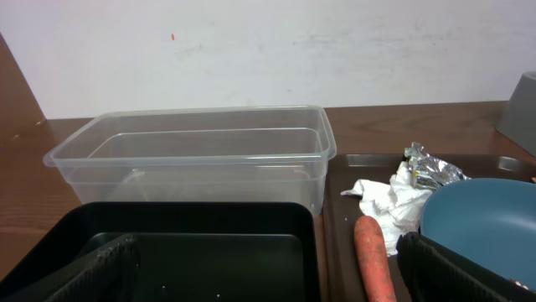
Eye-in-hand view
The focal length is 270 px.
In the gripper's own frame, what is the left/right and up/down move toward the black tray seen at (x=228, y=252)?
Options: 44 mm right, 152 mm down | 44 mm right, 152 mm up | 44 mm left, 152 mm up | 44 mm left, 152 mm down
44 mm left, 152 mm down
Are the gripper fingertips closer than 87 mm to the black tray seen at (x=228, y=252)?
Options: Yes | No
No
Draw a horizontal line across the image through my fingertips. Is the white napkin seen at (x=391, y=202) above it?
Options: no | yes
yes
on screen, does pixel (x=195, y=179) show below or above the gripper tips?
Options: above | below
above
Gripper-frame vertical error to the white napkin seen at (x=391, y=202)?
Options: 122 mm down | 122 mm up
122 mm down
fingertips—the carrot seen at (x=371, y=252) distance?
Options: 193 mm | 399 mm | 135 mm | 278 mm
193 mm
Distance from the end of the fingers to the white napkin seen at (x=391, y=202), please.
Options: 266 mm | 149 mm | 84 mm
266 mm
